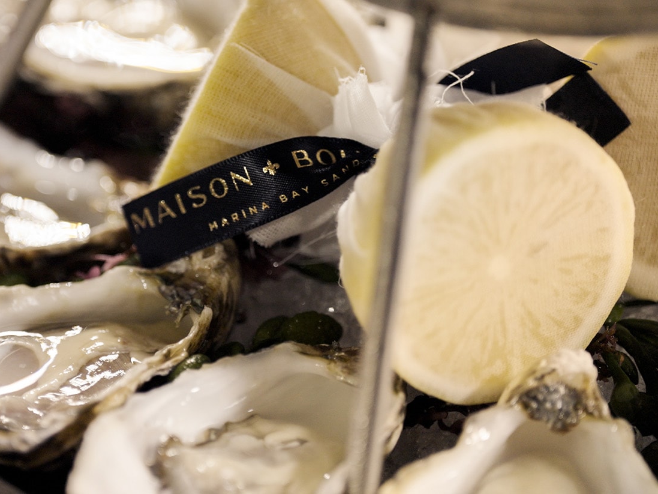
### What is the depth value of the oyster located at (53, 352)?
About 24.4 cm.

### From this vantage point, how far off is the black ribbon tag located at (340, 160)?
It's 23.3 cm away.

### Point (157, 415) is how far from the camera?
Estimated at 21.4 cm.

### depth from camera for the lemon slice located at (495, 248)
About 20.1 cm from the camera.

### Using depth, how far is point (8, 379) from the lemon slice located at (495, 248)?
I'd say 10.8 cm.

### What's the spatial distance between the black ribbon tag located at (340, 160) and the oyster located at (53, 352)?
7.8 cm or so.

